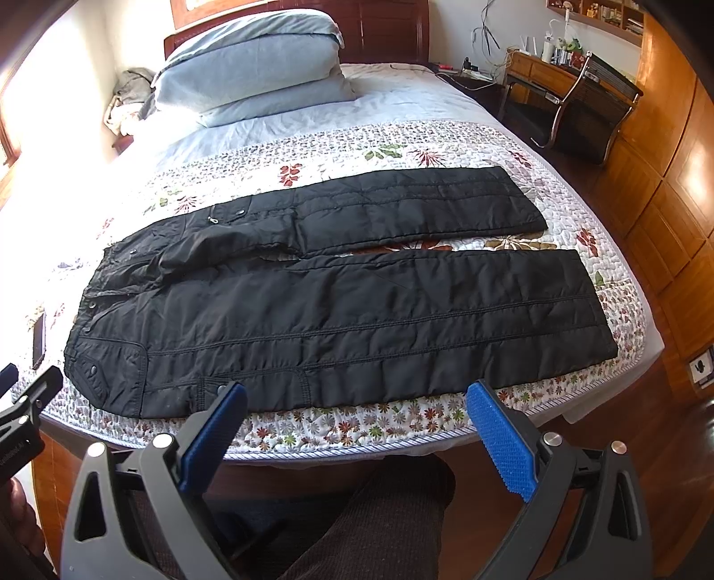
The camera sees the point at column 179, row 325 at a depth of 13.4 in.
The depth of the point at column 366, row 455 is 11.2 in.
The camera's distance to the point at column 377, row 167 comes out to 21.2 in.
